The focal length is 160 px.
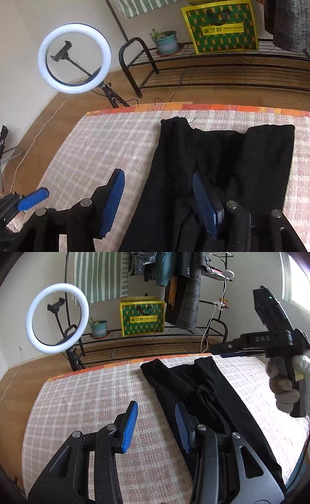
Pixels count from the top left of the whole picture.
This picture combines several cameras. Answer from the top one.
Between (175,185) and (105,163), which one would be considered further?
(105,163)

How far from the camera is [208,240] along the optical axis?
0.567 ft

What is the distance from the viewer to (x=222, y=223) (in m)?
0.06

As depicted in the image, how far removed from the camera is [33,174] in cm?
110.2

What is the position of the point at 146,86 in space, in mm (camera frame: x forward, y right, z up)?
(1145, -64, 289)

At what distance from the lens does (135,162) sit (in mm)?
352

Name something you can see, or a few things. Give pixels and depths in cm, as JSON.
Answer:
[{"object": "black trousers", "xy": [220, 170], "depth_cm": 24.1}]

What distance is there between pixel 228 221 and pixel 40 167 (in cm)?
152.0

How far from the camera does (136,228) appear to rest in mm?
226

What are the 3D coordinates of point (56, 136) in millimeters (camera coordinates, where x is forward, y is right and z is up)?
(1314, -932, -95)

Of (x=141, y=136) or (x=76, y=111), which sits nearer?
(x=141, y=136)

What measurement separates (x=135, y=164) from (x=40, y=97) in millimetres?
2678

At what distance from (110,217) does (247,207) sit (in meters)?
0.20

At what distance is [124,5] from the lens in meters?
0.73

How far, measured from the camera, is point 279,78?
0.72 m

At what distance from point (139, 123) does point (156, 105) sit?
7.6 centimetres

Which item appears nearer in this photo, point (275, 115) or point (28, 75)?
point (275, 115)

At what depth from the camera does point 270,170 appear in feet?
0.65
